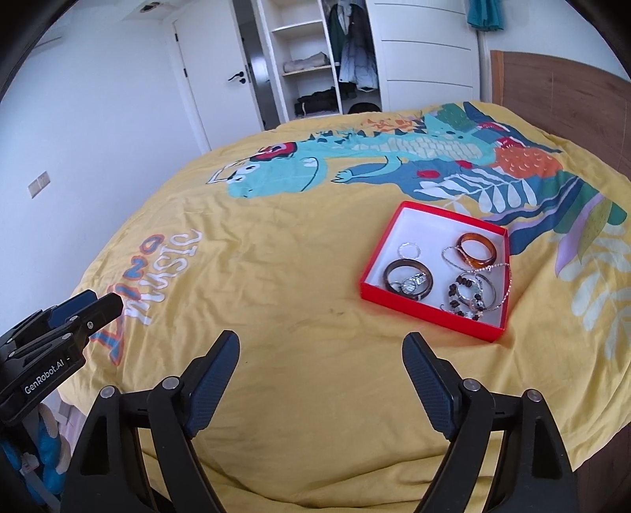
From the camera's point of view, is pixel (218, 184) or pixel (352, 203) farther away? pixel (218, 184)
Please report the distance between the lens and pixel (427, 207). 40.3 cm
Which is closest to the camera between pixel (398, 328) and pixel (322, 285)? pixel (398, 328)
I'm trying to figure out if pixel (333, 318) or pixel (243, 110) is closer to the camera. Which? pixel (333, 318)
